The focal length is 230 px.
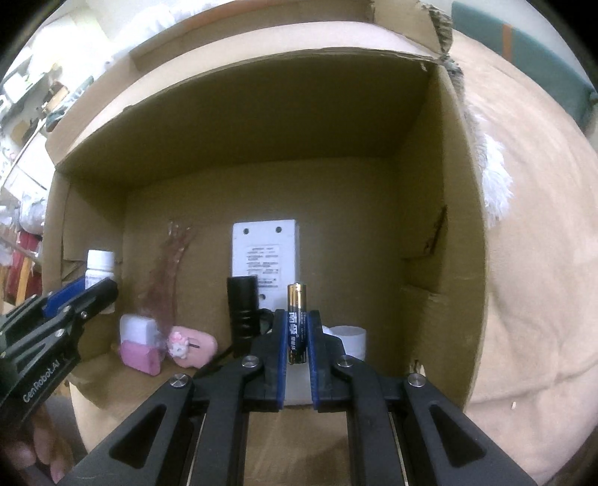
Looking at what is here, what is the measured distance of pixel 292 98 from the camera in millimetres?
95

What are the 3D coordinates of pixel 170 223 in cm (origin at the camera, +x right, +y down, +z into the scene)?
(-11.7, -3.3, 18.8)

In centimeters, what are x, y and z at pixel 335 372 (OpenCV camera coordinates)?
(1.3, 3.9, 7.1)

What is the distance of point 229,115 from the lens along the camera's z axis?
10.6 centimetres

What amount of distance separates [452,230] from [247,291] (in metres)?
0.113

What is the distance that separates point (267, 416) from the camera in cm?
11.8

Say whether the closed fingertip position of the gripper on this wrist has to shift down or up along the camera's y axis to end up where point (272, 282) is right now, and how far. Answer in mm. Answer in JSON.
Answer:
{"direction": "up", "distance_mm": 21}

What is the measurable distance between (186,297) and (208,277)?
2.9 cm

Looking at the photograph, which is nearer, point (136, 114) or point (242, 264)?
point (136, 114)

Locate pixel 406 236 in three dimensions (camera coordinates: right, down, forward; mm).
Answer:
(72, -15, 140)

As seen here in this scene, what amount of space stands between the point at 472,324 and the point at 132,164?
9.31 inches

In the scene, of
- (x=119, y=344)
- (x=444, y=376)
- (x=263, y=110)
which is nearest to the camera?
(x=444, y=376)

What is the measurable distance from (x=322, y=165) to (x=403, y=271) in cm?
9.9

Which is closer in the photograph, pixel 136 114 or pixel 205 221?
pixel 136 114

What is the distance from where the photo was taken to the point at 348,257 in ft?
0.523

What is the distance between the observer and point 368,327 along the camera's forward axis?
0.152 meters

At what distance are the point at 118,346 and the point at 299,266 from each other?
202 mm

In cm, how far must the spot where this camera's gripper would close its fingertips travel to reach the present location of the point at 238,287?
4.2

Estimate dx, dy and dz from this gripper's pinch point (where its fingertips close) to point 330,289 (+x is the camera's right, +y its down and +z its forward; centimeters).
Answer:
(2.2, -1.5, 3.1)

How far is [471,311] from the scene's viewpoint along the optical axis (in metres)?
0.063

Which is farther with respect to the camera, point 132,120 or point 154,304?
point 154,304

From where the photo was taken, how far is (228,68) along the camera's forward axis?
7.1 cm

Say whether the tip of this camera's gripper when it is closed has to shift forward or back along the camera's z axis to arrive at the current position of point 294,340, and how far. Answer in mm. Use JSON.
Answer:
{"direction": "back", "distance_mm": 20}

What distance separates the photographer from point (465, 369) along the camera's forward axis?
0.199 feet

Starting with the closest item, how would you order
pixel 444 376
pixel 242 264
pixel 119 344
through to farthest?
pixel 444 376 → pixel 242 264 → pixel 119 344

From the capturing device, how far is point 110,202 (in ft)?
0.589

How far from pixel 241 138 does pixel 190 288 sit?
0.126m
